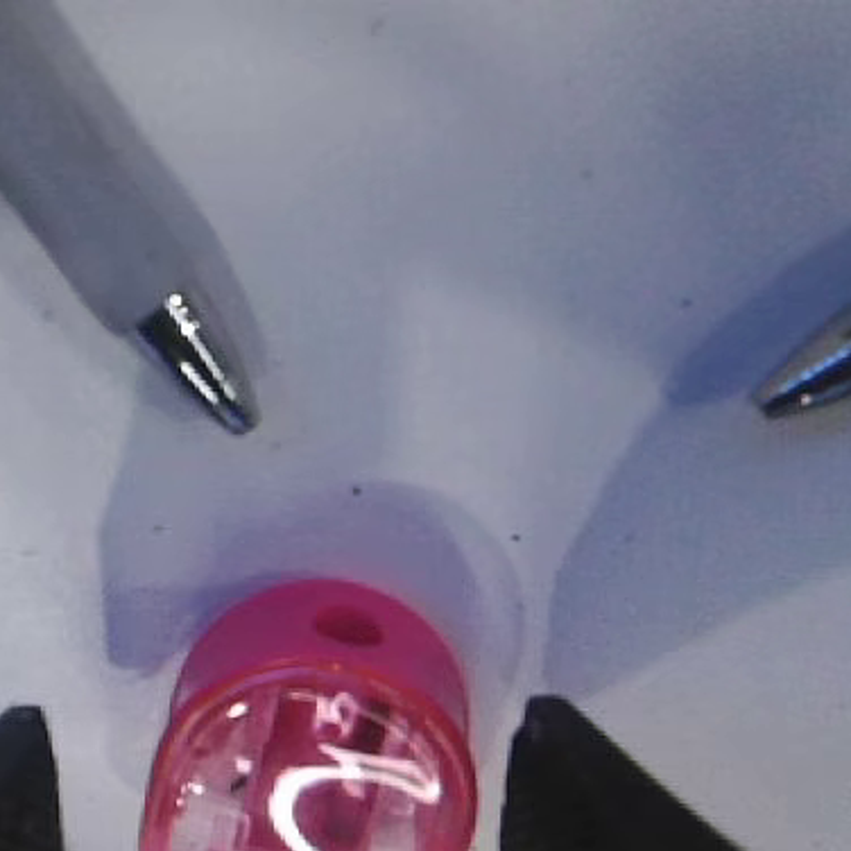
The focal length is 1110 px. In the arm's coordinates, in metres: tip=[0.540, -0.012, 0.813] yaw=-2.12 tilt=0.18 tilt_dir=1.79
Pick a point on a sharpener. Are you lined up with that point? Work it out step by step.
Sharpener: pixel (315, 781)
Spot straight below the gripper: (273, 732)
Error right in the image ~ 0.005 m
Error up in the image ~ -0.004 m
Image right, in the arm's axes = (cos(yaw), sin(yaw)) = (cos(-2.12), sin(-2.12)) = (-0.522, -0.853)
Image up, in the arm's axes = (-sin(yaw), cos(yaw)) = (0.853, -0.522)
Move = error right * image right + error up * image up = 0.005 * (-0.522, -0.853) + (-0.004) * (0.853, -0.522) = (-0.006, -0.002) m
Target = tip + move = (0.540, -0.012) + (-0.006, -0.002) = (0.534, -0.014) m
Length of the move = sqrt((-0.006)**2 + (-0.002)**2) = 0.006 m
Lined up (within 0.02 m)? 0.006 < 0.02, so yes
